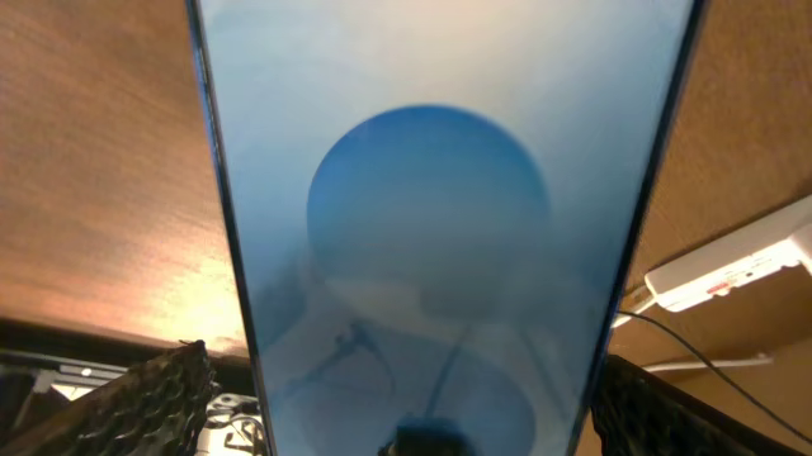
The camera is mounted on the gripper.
The horizontal offset in the image from the tool tip to the white adapter is 11.3 inches to the right.
The z-distance from the camera to the white adapter is 12.7 inches.
Relative to where the gripper currently aims, the phone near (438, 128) lies 0.2 inches to the right and 2.3 inches up.
The range from the camera to the phone is 2.6 inches.
